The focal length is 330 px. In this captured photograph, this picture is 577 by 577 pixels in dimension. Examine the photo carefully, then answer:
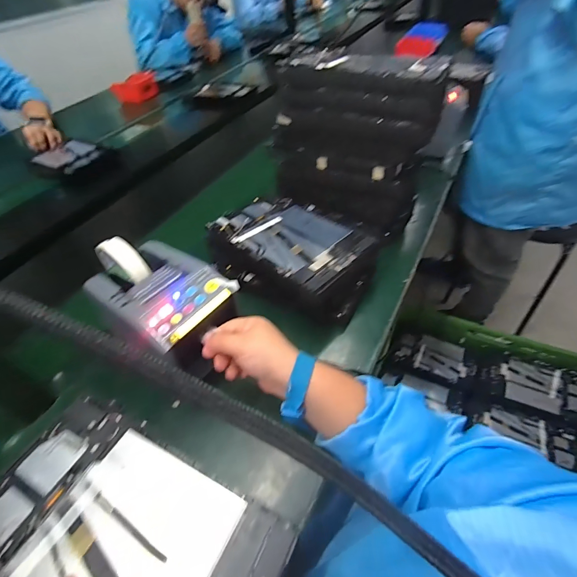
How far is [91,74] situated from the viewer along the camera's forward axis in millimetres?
1288

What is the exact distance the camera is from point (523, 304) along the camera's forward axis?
119.9 cm

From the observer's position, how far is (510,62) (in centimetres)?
70.2

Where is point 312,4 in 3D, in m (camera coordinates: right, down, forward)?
(0.159, -1.923, 2.262)

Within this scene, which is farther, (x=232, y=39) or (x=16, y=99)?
(x=232, y=39)

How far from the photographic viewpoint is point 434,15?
1.616 meters

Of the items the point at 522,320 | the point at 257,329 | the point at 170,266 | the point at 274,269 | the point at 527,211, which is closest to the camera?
the point at 257,329

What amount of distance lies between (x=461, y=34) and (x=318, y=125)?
1392 mm

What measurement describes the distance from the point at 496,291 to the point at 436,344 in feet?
0.824

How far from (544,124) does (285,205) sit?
55.1 centimetres

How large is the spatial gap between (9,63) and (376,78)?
1.276 meters

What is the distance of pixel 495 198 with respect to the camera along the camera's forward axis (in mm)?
860

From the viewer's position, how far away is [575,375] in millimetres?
949

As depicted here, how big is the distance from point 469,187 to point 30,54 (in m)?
1.459

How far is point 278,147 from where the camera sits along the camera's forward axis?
0.609 m

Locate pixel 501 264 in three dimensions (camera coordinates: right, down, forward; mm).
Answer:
(626, -69, 982)

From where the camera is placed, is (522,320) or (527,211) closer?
(527,211)

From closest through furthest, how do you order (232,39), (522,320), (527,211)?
1. (527,211)
2. (522,320)
3. (232,39)

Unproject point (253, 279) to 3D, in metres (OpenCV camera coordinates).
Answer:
(-0.054, -0.013, 0.526)

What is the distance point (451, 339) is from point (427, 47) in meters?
1.097

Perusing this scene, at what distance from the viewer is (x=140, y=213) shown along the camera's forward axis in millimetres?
1095

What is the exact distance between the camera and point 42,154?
3.058 ft

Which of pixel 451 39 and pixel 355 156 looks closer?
pixel 355 156
